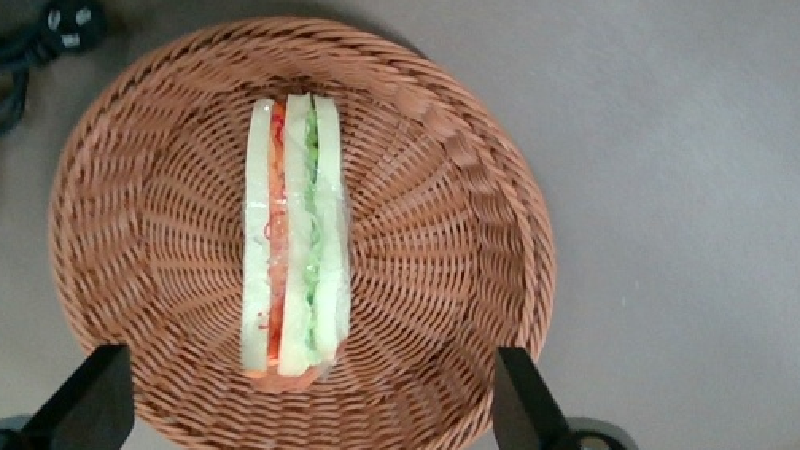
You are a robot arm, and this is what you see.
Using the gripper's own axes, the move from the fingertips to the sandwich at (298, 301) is 0.7 inches to the left, 1.4 inches down and 4.8 inches forward.
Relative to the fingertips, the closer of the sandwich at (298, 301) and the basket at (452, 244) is the sandwich.
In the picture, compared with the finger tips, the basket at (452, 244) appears higher.
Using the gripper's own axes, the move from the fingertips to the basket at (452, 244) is 2.7 inches to the right, 1.4 inches down and 8.4 inches forward.
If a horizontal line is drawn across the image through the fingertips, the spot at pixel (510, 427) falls below it.
